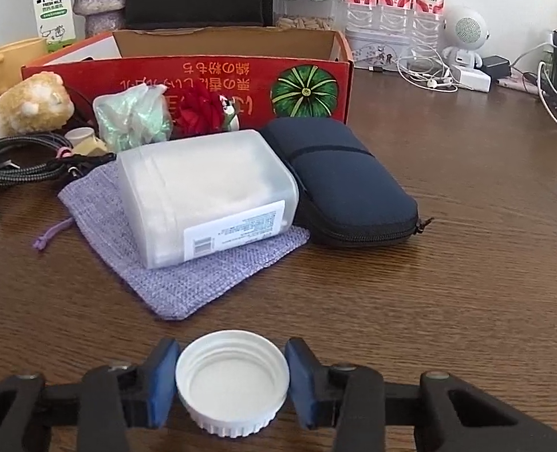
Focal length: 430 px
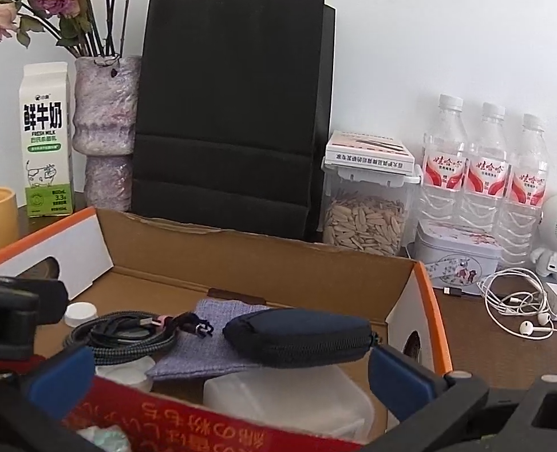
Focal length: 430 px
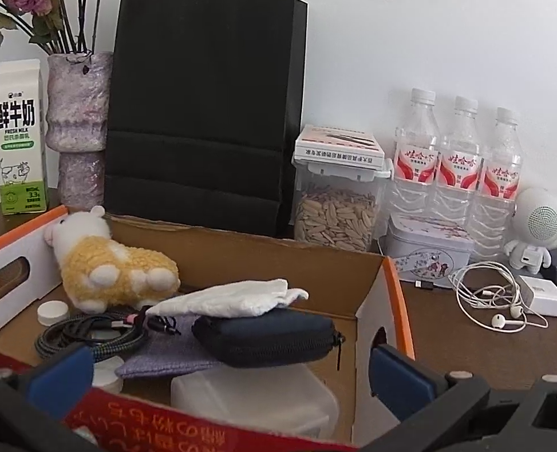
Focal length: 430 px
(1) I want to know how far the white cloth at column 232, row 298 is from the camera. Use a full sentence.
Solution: In camera coordinates, the white cloth at column 232, row 298 has a depth of 24.9 centimetres.
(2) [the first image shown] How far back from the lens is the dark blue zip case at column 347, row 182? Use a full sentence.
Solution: The distance from the camera to the dark blue zip case at column 347, row 182 is 24.3 centimetres.
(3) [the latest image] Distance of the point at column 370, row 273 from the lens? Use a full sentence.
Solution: From the lens, the point at column 370, row 273 is about 37.6 centimetres away.
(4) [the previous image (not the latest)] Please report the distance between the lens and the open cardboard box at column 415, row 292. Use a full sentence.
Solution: The camera is separated from the open cardboard box at column 415, row 292 by 32.9 centimetres.
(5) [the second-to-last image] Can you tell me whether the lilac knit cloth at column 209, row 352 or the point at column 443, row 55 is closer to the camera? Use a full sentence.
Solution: Measured from the camera, the closer of the lilac knit cloth at column 209, row 352 and the point at column 443, row 55 is the lilac knit cloth at column 209, row 352.
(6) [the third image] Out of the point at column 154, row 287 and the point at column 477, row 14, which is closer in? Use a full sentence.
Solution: Out of the point at column 154, row 287 and the point at column 477, row 14, closest to the camera is the point at column 154, row 287.
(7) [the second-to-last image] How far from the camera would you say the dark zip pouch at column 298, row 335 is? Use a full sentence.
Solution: The depth of the dark zip pouch at column 298, row 335 is 22.1 centimetres.
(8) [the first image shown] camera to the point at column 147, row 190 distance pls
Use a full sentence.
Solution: Seen from the camera, the point at column 147, row 190 lies at a depth of 19.4 centimetres.
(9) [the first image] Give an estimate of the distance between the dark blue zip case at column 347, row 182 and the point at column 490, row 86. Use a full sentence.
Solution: distance from the dark blue zip case at column 347, row 182 to the point at column 490, row 86 is roughly 57.2 centimetres
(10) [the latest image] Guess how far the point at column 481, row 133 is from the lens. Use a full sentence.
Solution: The distance from the camera to the point at column 481, row 133 is 52.8 centimetres.
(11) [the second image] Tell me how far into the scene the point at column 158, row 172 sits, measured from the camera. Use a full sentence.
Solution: The camera is separated from the point at column 158, row 172 by 56.7 centimetres.
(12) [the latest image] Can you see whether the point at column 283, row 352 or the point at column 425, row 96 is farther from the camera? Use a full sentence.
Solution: From the camera's viewpoint, the farther of the point at column 283, row 352 and the point at column 425, row 96 is the point at column 425, row 96.
